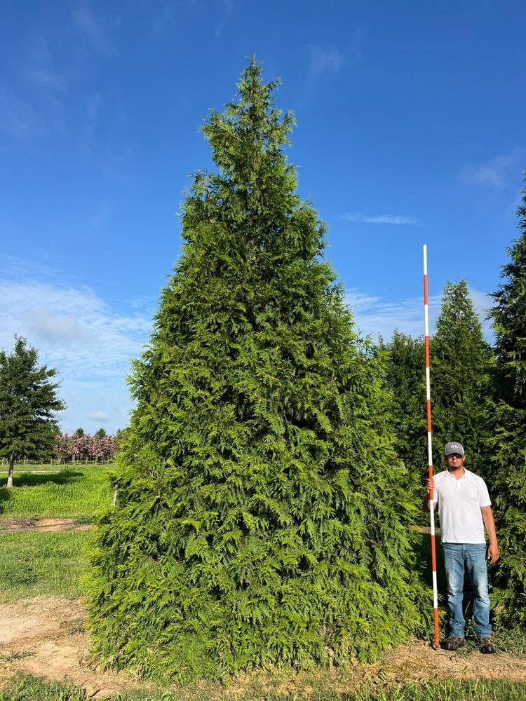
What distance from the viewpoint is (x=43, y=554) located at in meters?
10.2

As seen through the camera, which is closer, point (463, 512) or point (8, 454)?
point (463, 512)

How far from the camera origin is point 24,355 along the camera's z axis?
2722 cm

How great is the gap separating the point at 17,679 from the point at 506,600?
558 cm

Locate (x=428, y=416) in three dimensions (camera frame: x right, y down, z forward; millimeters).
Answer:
(2068, 826, 5691)

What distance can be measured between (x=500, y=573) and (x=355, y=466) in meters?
2.40

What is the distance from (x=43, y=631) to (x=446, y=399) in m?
10.2

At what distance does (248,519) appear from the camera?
464 cm

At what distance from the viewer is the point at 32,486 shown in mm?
25109

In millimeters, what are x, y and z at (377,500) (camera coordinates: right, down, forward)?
(1284, 1677, 5113)

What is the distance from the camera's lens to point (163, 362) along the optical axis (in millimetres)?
5227

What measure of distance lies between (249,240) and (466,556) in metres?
4.55

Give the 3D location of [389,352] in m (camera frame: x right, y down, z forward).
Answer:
(1.50, 0.02, 5.41)

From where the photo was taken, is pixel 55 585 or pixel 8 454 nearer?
pixel 55 585

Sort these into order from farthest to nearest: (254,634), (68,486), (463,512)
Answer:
(68,486), (463,512), (254,634)

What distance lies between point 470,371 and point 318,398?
875 centimetres

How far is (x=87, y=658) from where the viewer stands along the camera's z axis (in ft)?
16.8

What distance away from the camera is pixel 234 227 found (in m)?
5.67

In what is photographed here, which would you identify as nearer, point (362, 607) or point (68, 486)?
point (362, 607)

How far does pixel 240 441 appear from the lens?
4.84 m

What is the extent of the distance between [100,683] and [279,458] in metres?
2.87

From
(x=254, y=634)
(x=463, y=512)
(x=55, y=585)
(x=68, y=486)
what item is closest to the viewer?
(x=254, y=634)

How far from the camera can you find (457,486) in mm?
5457
